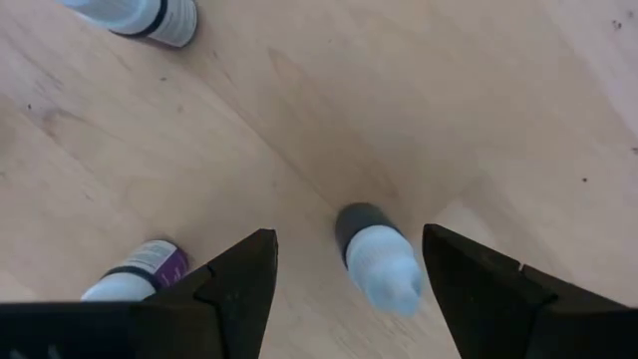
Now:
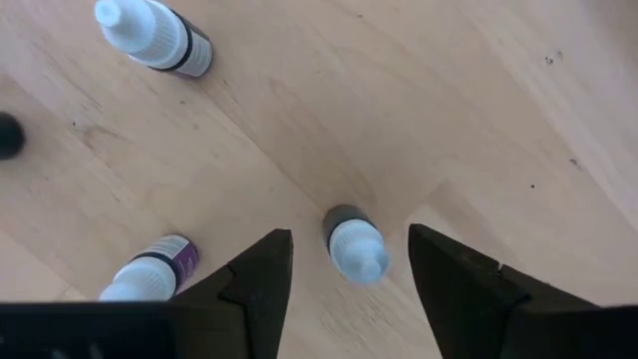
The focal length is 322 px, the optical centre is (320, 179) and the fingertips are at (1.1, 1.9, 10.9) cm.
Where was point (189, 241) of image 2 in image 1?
[177, 247]
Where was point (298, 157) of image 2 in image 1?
[305, 145]
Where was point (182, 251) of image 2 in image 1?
[167, 262]
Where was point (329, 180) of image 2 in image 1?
[342, 174]
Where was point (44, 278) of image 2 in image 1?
[9, 291]
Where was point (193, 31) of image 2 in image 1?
out of view
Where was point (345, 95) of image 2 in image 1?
[362, 69]
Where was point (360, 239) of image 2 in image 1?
[390, 255]
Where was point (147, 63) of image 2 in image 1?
[106, 25]
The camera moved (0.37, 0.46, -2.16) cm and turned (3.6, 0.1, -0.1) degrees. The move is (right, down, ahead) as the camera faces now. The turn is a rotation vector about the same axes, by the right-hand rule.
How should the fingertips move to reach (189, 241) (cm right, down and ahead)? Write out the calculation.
Match in image 1: (177, 247)
Lens distortion: small
With the camera's turn undone = (177, 247) rotated by (-3.6, -0.1, 0.1) degrees = (174, 268)
Disparity in y = 268 - 241 = 27 px
Pixels from centre = 268 - 179 = 89 px
Depth = (focal length * move down - pixels from centre * move ahead) / disparity = (322 * 0.46 - 89 * (-2.16)) / 27 = (148.12 - (-192.24)) / 27 = 340.36 / 27 = 12.6 cm
Right of the camera = (x - centre x) * depth / focal length = (189 - 320) * 12.6 / 322 = -5.1 cm
Down from the camera = (y - centre y) * depth / focal length = (241 - 179) * 12.6 / 322 = 2.4 cm
Offset = (right, down, depth) - fingertips = (-5.1, 2.4, 12.6) - (1.1, 1.9, 10.9) = (-6.2, 0.5, 1.7) cm
Would the fingertips close on that exact spot? no
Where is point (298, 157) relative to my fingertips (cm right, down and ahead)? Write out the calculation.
Match in image 1: (305, 145)
Lens distortion: small
With the camera's turn undone = (305, 145) rotated by (-3.6, -0.1, 0.1) degrees = (305, 165)
Disparity in y = 165 - 157 = 8 px, too small to triangulate
Depth by eye: about 12.6 cm
Right of the camera = (x - centre x) * depth / focal length = (298 - 320) * 12.6 / 322 = -0.9 cm
Down from the camera = (y - centre y) * depth / focal length = (157 - 179) * 12.6 / 322 = -0.9 cm
Offset = (right, down, depth) - fingertips = (-0.9, -0.9, 12.6) - (1.1, 1.9, 10.9) = (-2.0, -2.8, 1.7) cm
Would the fingertips close on that exact spot? no
